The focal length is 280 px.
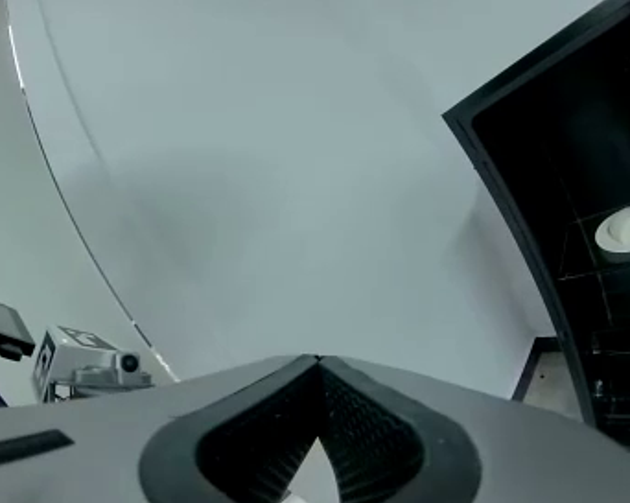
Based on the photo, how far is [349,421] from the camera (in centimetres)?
8.9

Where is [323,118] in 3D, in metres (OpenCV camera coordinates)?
(0.024, -0.387, 0.756)

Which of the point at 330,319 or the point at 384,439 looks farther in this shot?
the point at 330,319

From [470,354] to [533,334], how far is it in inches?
12.76

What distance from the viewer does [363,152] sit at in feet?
2.55

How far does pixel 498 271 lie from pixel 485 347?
10.03 inches

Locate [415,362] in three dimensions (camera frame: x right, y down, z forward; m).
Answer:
(0.268, 0.302, 0.707)

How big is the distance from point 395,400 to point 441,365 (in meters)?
0.78

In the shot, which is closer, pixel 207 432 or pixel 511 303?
pixel 207 432

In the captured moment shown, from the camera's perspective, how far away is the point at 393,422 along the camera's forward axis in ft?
0.23

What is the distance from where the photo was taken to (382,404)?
0.245 feet

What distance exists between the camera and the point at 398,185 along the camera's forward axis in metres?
0.79

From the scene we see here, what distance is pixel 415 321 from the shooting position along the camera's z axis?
728 millimetres

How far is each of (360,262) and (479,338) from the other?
46.6cm

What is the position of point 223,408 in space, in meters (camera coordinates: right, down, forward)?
(-0.025, 0.043, 0.070)

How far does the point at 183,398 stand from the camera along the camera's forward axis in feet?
0.23

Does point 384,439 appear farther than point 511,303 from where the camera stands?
No

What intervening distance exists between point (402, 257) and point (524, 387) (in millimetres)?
644

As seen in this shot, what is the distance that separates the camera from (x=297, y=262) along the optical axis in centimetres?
66.8

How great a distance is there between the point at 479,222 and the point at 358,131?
0.52m

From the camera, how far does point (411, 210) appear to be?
790 mm
